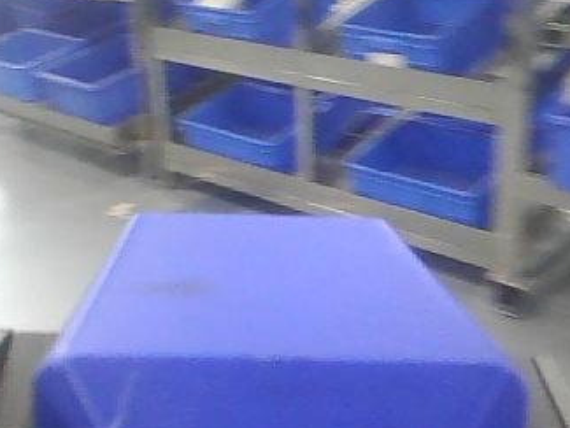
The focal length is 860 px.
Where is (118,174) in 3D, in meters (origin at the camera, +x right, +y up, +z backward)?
(-0.604, 0.143, -3.130)

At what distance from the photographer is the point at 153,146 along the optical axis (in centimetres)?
296.2

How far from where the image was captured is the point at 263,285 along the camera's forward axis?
9.5cm

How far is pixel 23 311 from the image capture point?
2247 mm

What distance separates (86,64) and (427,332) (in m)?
3.294

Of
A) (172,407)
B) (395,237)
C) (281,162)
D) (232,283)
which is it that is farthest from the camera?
(281,162)

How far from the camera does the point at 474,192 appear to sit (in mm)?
2259

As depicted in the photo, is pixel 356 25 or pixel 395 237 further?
pixel 356 25

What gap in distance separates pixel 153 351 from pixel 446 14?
2.498 metres

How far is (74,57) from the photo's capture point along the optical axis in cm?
321.8

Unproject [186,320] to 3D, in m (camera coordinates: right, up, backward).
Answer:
(-0.010, -0.010, -0.085)

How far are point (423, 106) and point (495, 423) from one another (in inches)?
85.57

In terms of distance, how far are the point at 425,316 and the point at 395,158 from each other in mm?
2502

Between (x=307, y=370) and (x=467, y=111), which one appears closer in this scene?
(x=307, y=370)

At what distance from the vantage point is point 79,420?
7.3cm

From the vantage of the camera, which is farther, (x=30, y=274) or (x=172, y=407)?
(x=30, y=274)

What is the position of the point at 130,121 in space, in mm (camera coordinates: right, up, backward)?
(-536, 320, -3001)

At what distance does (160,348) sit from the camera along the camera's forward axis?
0.259 ft

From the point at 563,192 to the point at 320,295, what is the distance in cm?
197.2

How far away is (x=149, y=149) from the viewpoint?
2.978m

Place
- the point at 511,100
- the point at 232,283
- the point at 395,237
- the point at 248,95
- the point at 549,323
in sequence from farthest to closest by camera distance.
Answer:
the point at 248,95 > the point at 549,323 > the point at 511,100 > the point at 395,237 > the point at 232,283

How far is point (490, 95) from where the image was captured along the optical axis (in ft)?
6.811

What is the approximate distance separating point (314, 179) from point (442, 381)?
2.493 meters
